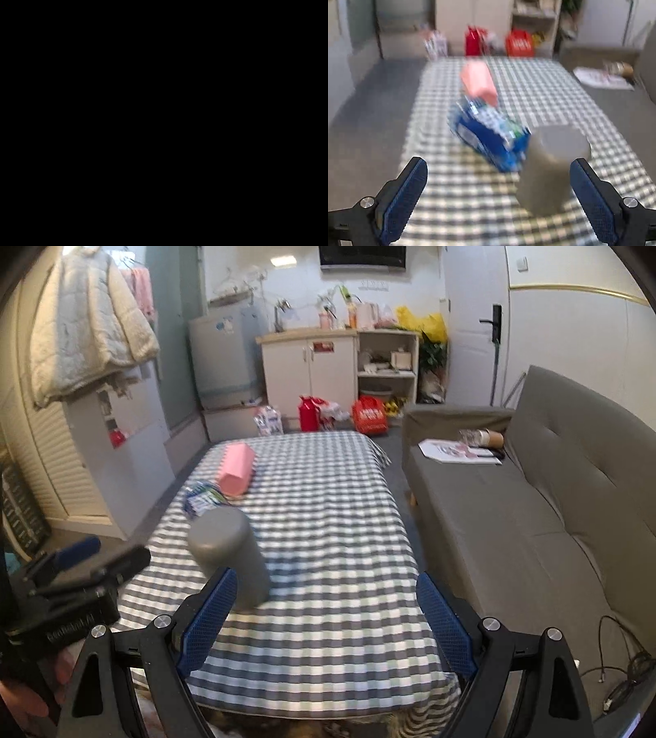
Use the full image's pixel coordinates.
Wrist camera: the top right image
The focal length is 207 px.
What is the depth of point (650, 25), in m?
1.035
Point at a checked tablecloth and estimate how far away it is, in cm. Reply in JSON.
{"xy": [492, 238], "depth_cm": 20.1}
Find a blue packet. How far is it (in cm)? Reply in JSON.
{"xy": [489, 133], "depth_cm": 26.1}
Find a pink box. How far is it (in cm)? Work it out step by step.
Pixel: (479, 83)
Edge pixels: (463, 90), (492, 79)
Size in pixels = √((492 - 463)² + (90 - 79)²) = 31 px
True size ≈ 6.2 cm
Depth = focal length × true size / size in pixels = 207 × 6.2 / 31 = 41.4 cm
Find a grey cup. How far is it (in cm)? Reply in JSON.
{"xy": [549, 170], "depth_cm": 18.7}
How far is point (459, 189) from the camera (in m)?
0.253
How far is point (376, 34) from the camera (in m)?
1.668
